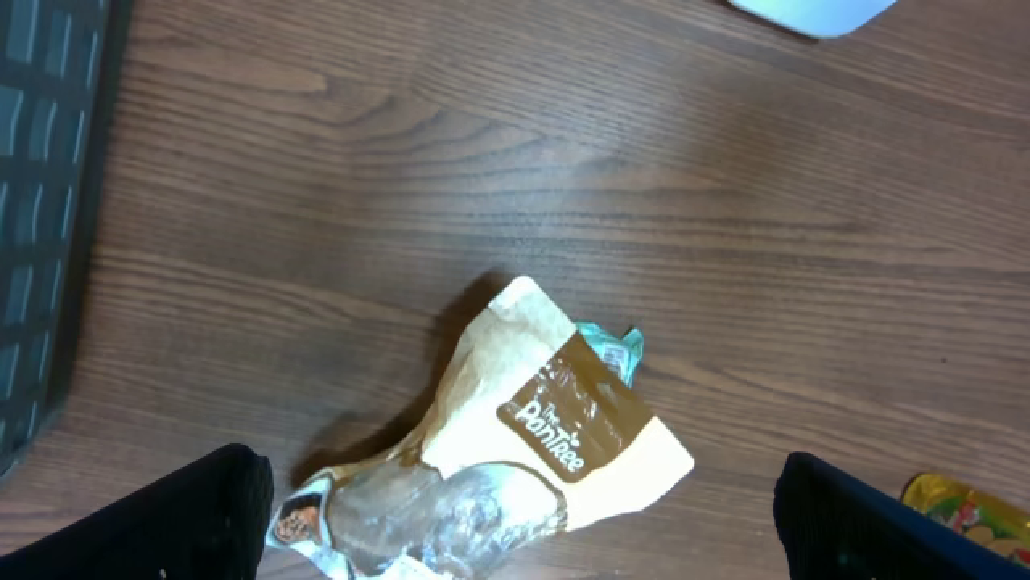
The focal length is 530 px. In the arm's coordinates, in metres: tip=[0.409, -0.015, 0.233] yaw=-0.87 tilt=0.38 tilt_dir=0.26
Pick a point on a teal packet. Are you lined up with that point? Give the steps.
Teal packet: at (620, 352)
Spot straight below the gripper: (452, 300)
Gap right in the image ≈ 0.104 m
Gap up in the image ≈ -0.032 m
Image right, in the arm's axes = (cos(yaw), sin(yaw)) = (cos(-0.87), sin(-0.87)) = (0.645, -0.764)
Image up, in the arm's axes = (-sin(yaw), cos(yaw)) = (0.764, 0.645)
Move = gap right × image right + gap up × image up = 0.104 × (0.645, -0.764) + (-0.032) × (0.764, 0.645) = (0.043, -0.100) m
New position = tip + move = (0.409, -0.015) + (0.043, -0.100) = (0.452, -0.115) m
Distance to move = √(0.043² + (-0.100)²) = 0.109 m
Lined up (within 0.02 m)? 0.109 ≥ 0.02, so no
